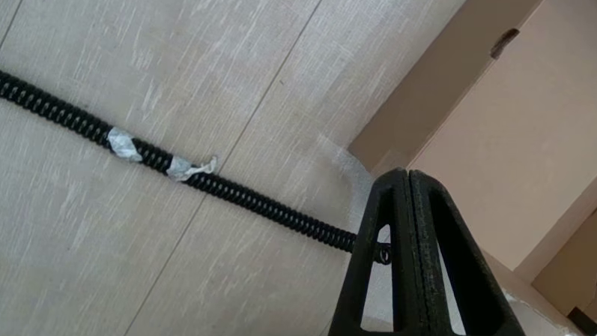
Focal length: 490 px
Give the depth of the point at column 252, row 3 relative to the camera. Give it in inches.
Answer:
18.5 inches
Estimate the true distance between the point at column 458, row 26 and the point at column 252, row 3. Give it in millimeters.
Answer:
196 millimeters
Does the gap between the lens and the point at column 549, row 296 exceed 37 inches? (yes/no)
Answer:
no
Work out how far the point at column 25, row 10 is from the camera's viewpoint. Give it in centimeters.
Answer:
45.0 centimeters
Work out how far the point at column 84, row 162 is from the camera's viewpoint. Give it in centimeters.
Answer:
49.4 centimeters
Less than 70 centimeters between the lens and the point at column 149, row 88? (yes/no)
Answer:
yes
